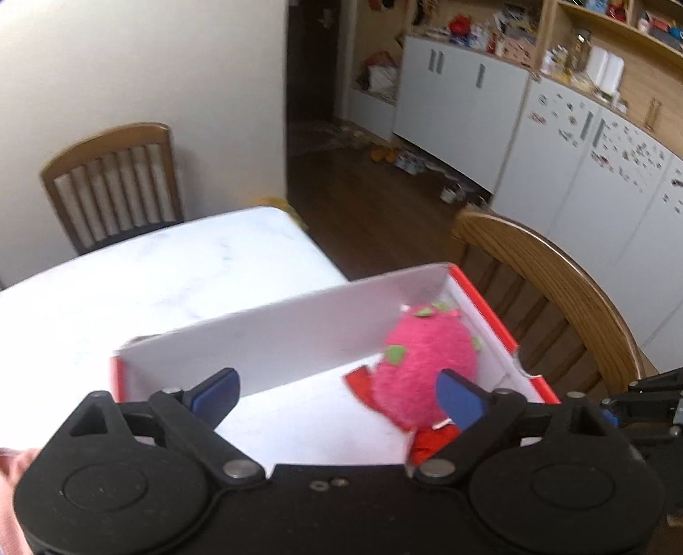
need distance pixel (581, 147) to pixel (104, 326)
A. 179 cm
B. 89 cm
A.

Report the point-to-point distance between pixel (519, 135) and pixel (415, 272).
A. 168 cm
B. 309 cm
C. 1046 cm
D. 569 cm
A.

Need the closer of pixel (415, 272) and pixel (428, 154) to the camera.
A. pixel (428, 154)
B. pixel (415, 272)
B.

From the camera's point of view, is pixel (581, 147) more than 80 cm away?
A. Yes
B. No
A.

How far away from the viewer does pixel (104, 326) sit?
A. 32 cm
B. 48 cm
A.

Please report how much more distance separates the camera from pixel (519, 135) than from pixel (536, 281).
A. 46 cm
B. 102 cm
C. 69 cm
B.

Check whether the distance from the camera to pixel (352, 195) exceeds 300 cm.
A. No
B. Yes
A.

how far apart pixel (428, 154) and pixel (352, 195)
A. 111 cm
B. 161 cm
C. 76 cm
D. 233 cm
C.

